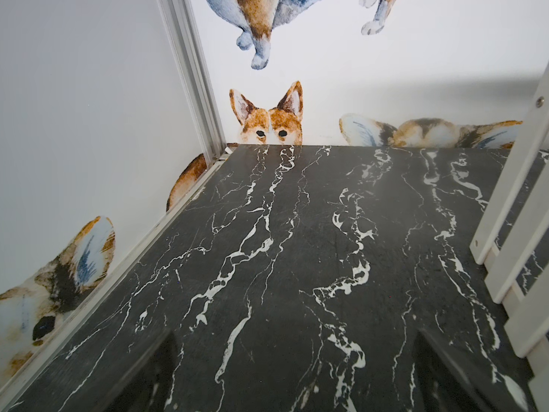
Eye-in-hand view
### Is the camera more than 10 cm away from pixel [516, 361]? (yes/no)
yes

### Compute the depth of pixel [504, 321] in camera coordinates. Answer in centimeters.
18.3

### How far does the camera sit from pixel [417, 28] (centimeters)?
33.6

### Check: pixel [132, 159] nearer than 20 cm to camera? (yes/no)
no

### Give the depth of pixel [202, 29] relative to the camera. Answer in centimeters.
43.9

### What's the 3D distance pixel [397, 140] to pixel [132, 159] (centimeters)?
42.9

